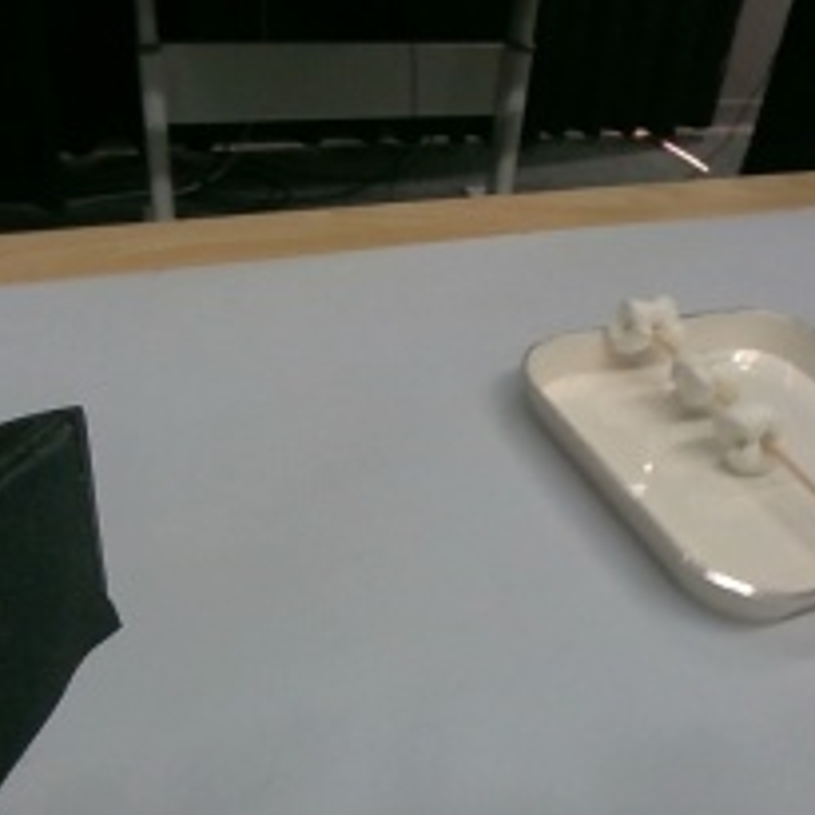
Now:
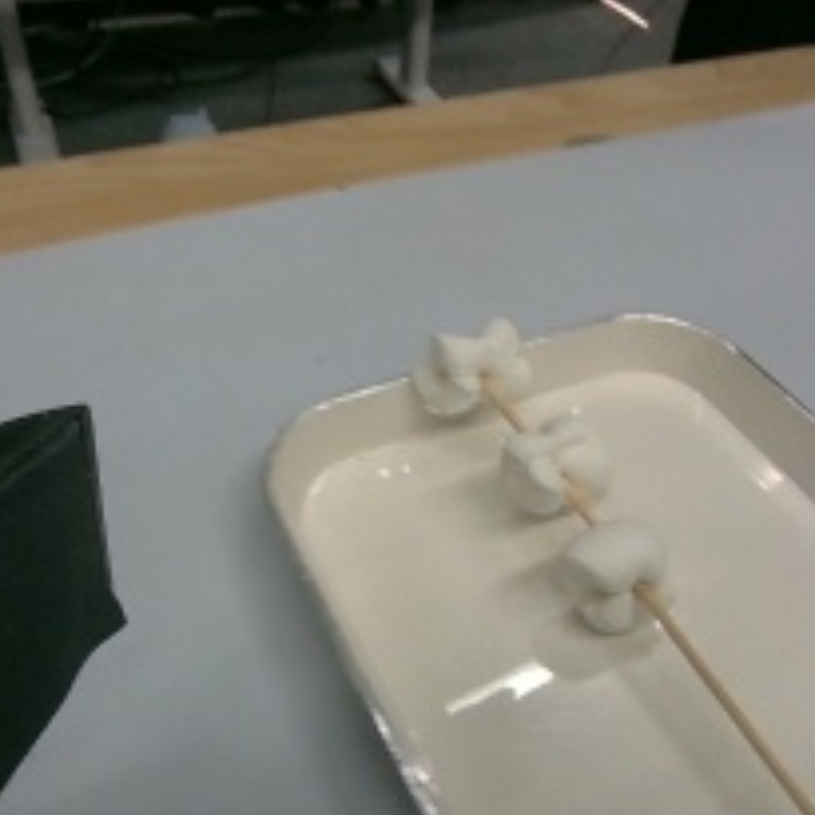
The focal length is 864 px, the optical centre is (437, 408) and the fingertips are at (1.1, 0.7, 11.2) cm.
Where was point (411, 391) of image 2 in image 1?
[605, 337]
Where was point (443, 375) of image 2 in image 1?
[628, 326]
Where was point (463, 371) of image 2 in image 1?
[643, 322]
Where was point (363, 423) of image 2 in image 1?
[574, 354]
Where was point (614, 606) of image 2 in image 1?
[748, 452]
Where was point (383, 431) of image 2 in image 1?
[584, 363]
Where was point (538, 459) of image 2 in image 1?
[698, 367]
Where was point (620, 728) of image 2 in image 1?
[757, 520]
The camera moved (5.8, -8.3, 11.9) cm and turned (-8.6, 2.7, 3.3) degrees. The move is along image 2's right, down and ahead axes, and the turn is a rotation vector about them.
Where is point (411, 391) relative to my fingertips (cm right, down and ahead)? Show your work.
Same point in image 1: (605, 337)
Lens distortion: small
Without the rotation = (605, 337) rotated by (8.6, -2.7, -3.3) degrees = (558, 196)
Parallax in y = 196 - 391 = -195 px
Pixels from centre = 196 - 408 = -212 px
Depth = (focal length × move down - pixels from centre × move ahead) / parallax = (864 × (-8.3) - (-212) × 11.9) / (-195) = (-7171.2 - (-2522.8)) / (-195) = -4648.4 / (-195) = 23.8 cm
Right of the camera = (x - centre x) × depth / focal length = (411 - 437) × 23.8 / 864 = -0.7 cm
Down from the camera = (y - centre y) × depth / focal length = (391 - 408) × 23.8 / 864 = -0.5 cm
From the fingertips = (right, down, depth) - fingertips = (-0.7, -0.5, 23.8) - (1.1, 0.7, 11.2) = (-1.8, -1.2, 12.6) cm
Would closing now pinch that exact spot? no
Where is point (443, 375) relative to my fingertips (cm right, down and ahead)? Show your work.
Same point in image 1: (628, 326)
Lens distortion: small
Without the rotation = (628, 326) rotated by (8.6, -2.7, -3.3) degrees = (581, 184)
Parallax in y = 184 - 375 = -191 px
Pixels from centre = 184 - 408 = -224 px
Depth = (focal length × move down - pixels from centre × move ahead) / parallax = (864 × (-8.3) - (-224) × 11.9) / (-191) = (-7171.2 - (-2665.6)) / (-191) = -4505.6 / (-191) = 23.6 cm
Right of the camera = (x - centre x) × depth / focal length = (443 - 437) × 23.6 / 864 = 0.2 cm
Down from the camera = (y - centre y) × depth / focal length = (375 - 408) × 23.6 / 864 = -0.9 cm
From the fingertips = (right, down, depth) - fingertips = (0.2, -0.9, 23.6) - (1.1, 0.7, 11.2) = (-0.9, -1.6, 12.4) cm
Would closing now pinch that exact spot? no
